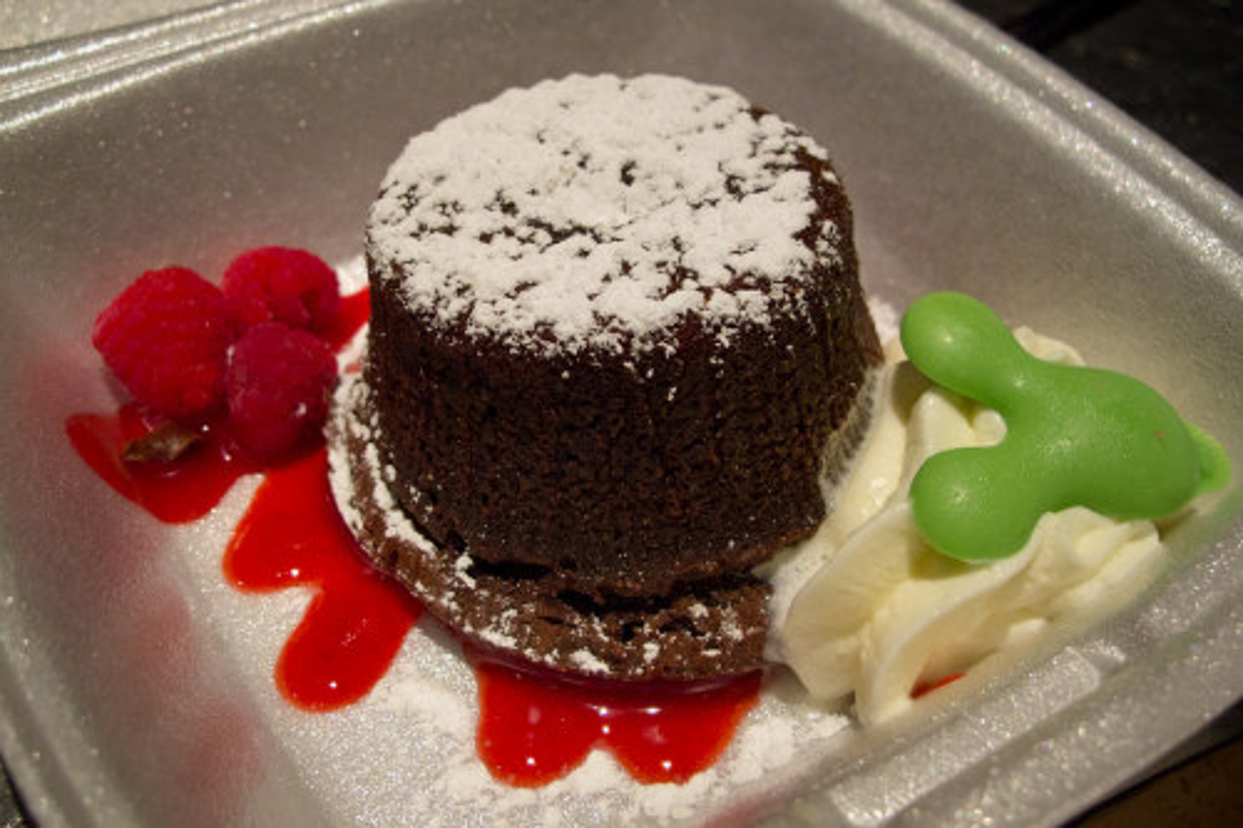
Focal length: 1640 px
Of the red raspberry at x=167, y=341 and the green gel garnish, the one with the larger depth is the red raspberry.
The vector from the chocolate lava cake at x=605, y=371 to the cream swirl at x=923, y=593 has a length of 0.051 metres.
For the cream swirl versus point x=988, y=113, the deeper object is point x=988, y=113.
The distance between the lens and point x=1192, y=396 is 0.234 metres.
